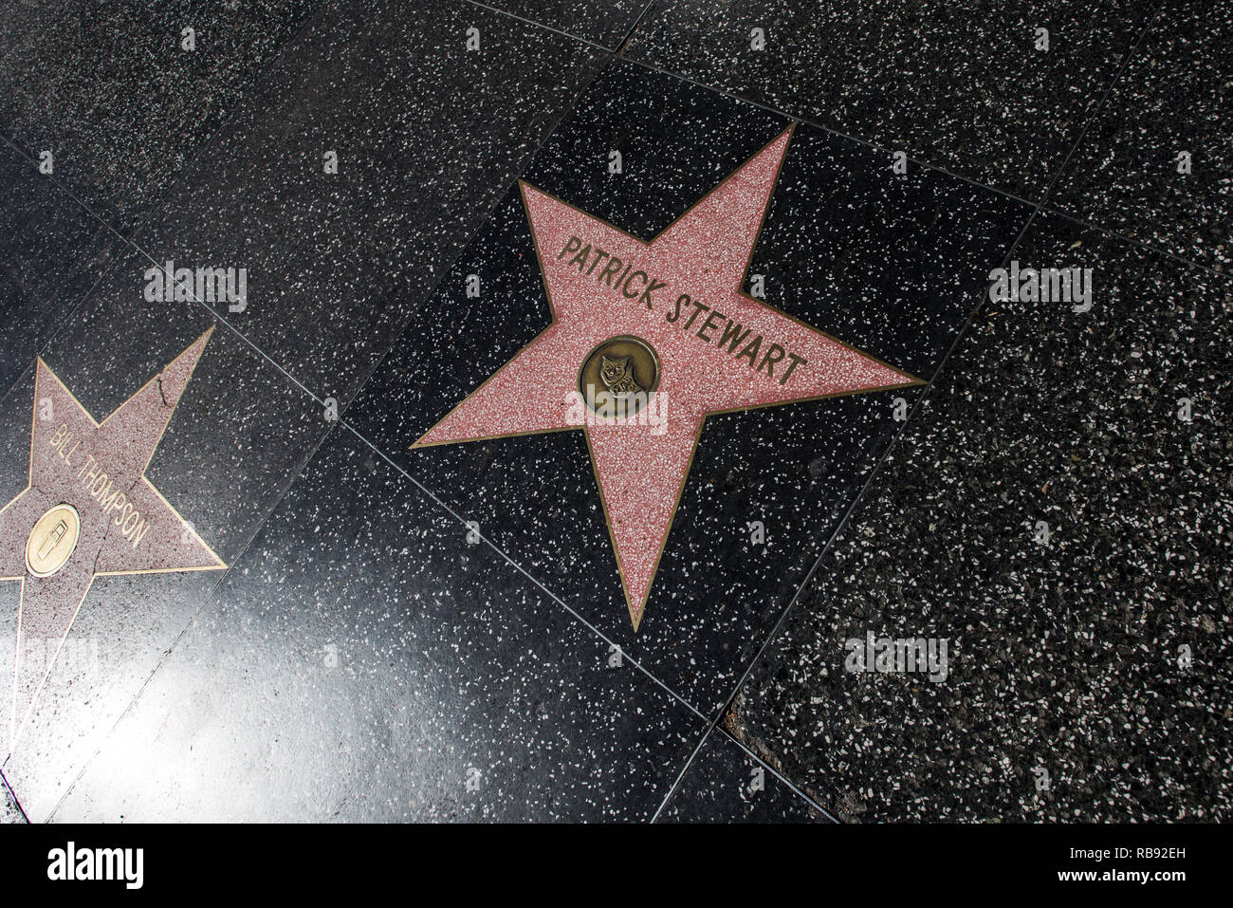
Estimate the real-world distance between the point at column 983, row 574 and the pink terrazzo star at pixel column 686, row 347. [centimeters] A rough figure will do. 56
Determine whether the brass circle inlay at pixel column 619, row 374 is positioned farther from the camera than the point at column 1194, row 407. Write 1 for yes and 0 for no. 1
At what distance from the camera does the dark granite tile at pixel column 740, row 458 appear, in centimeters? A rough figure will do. 130
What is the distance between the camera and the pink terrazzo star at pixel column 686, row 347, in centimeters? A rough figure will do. 138
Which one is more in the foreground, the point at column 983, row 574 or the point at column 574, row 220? point at column 983, row 574
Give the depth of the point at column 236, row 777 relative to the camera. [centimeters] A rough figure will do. 141
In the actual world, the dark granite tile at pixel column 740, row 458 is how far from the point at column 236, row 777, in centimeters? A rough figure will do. 98
